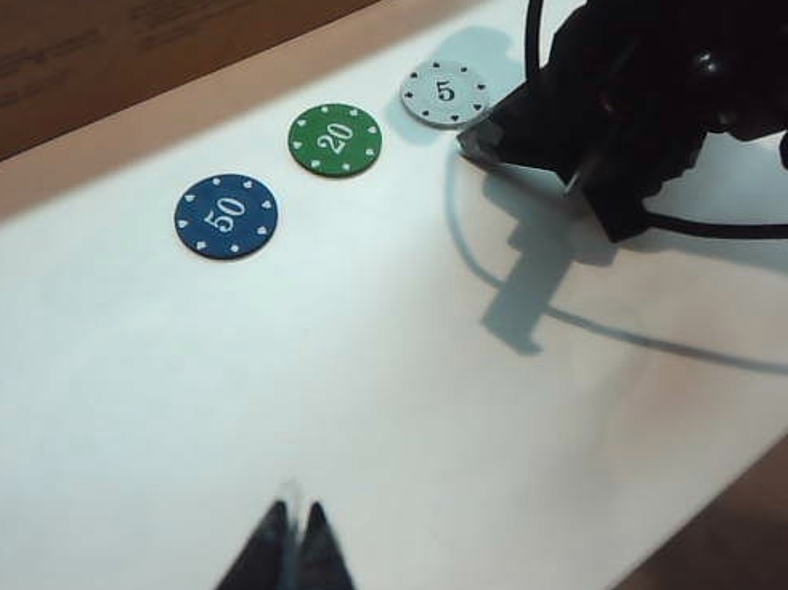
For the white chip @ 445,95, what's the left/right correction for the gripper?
Right by 42 millimeters
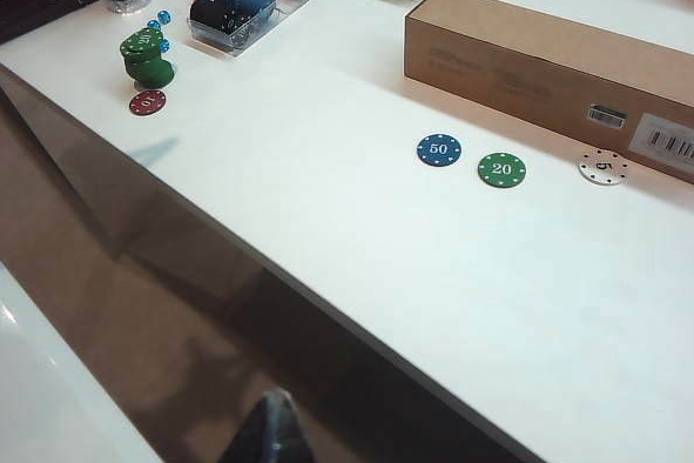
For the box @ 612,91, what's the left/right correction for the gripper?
Right by 224 millimeters
